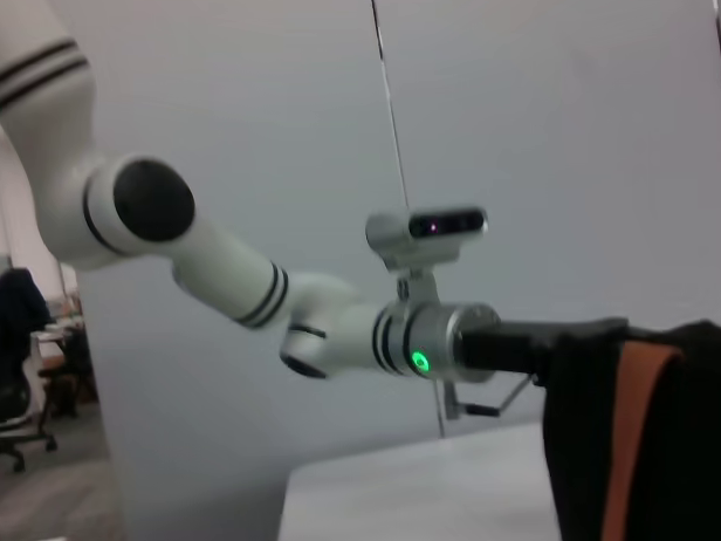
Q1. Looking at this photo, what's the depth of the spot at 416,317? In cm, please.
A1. Its depth is about 50.4 centimeters.

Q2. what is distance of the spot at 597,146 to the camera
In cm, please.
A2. Maybe 84.8 centimeters.

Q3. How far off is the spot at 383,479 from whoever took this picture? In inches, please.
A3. Somewhere near 30.1 inches.

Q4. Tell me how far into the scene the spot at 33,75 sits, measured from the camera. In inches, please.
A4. Around 15.9 inches.

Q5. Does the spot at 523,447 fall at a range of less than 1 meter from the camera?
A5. Yes

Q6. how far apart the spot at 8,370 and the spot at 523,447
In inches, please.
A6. Roughly 149.6 inches.

